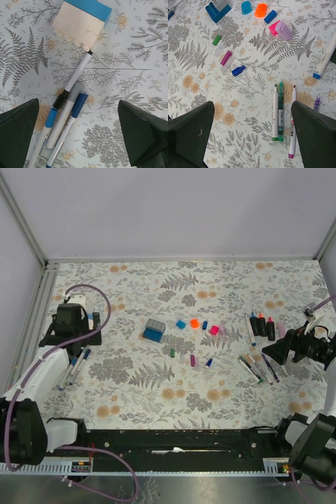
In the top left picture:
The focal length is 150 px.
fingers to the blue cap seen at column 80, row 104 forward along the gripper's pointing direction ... 4.6 centimetres.
